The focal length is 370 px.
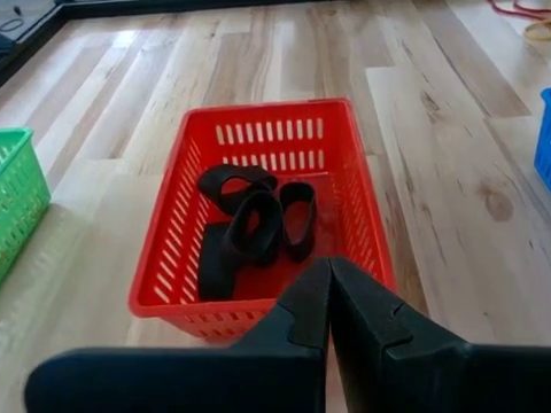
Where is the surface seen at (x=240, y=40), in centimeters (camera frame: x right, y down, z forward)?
(-4.3, -20.5, 46.4)

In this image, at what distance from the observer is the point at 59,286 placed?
240 millimetres

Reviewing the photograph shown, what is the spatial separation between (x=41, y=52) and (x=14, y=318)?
0.407 meters

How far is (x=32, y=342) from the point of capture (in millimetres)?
215

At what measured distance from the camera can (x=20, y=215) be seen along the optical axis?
0.848 ft

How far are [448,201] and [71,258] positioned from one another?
25.8 centimetres

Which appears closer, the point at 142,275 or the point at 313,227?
the point at 142,275

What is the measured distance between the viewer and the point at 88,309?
226mm

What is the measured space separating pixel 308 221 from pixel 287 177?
0.191 feet

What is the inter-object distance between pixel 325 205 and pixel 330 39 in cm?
27.4

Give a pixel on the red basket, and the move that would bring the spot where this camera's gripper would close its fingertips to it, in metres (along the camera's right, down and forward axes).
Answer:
(336, 182), offset (0.028, -0.037, 0.156)

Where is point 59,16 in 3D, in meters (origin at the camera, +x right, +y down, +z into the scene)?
(-0.309, -0.273, 0.550)

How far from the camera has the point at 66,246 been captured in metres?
0.262

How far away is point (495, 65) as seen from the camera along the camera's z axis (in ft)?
1.200

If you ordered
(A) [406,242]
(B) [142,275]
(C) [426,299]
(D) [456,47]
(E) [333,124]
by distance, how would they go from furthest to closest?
(D) [456,47], (E) [333,124], (A) [406,242], (C) [426,299], (B) [142,275]

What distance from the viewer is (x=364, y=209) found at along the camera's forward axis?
0.188 meters

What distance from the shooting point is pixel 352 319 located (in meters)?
0.075

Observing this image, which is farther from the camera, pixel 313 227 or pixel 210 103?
pixel 210 103
